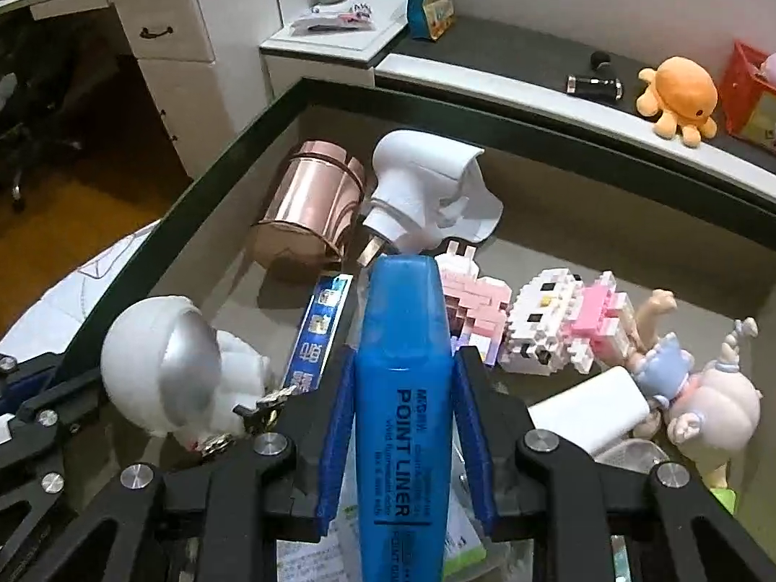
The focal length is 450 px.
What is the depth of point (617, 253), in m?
0.204
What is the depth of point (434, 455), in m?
0.096
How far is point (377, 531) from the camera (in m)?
0.090
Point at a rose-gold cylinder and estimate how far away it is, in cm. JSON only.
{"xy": [303, 227], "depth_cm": 17.8}
